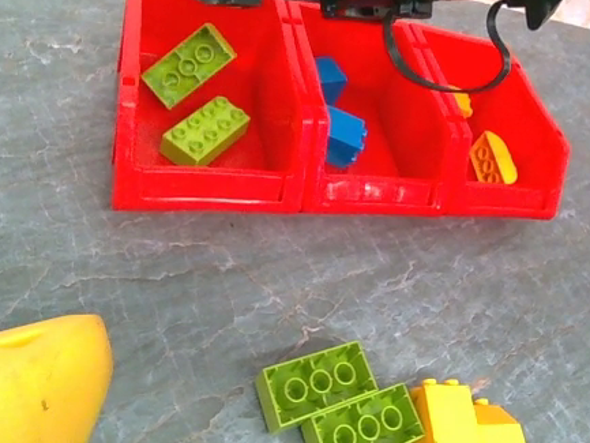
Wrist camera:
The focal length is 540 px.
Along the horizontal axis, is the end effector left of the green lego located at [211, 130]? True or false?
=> false
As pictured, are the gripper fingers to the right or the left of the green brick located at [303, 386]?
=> right
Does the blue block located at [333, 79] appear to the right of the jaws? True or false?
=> false
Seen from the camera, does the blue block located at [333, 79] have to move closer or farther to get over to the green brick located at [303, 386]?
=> closer
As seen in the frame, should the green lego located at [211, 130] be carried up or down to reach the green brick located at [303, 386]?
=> down
